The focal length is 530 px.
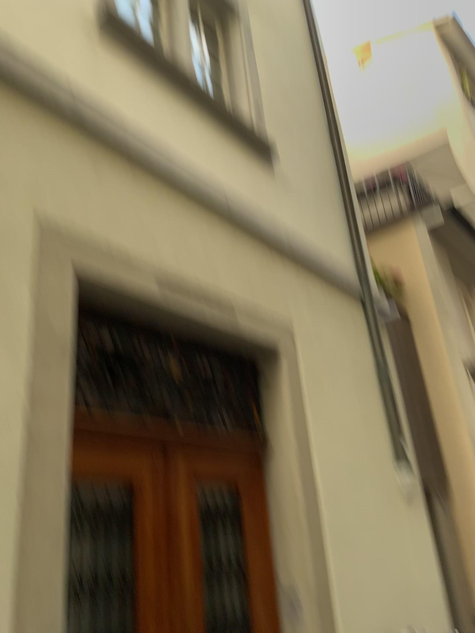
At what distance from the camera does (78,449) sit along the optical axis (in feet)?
8.00

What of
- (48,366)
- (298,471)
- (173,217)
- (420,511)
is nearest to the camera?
(48,366)

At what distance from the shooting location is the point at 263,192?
13.5 ft

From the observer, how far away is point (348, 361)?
4361mm

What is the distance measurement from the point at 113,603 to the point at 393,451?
278cm

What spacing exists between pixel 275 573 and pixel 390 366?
2351 millimetres

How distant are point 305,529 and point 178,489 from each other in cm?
90

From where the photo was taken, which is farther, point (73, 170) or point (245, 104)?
point (245, 104)

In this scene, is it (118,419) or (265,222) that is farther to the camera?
(265,222)

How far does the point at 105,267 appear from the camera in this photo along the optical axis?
2559 mm

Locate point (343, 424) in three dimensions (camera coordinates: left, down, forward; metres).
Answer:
(-0.78, 0.80, 3.95)

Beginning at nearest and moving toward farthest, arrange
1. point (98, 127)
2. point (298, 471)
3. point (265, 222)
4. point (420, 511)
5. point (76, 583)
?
1. point (76, 583)
2. point (98, 127)
3. point (298, 471)
4. point (265, 222)
5. point (420, 511)

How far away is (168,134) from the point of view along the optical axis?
10.7 ft

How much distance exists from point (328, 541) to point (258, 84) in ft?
12.7

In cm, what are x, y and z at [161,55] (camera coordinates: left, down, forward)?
(53, -182, 371)

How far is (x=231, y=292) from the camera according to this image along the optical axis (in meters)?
3.28

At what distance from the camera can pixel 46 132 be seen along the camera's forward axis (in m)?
2.50

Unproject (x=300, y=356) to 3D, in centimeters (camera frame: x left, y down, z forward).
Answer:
(-44, 28, 372)

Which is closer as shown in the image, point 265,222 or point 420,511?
point 265,222

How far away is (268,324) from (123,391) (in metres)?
1.20

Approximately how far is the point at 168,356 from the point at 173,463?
0.60 meters

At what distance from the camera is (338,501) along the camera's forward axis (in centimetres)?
354

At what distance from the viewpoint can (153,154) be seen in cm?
305
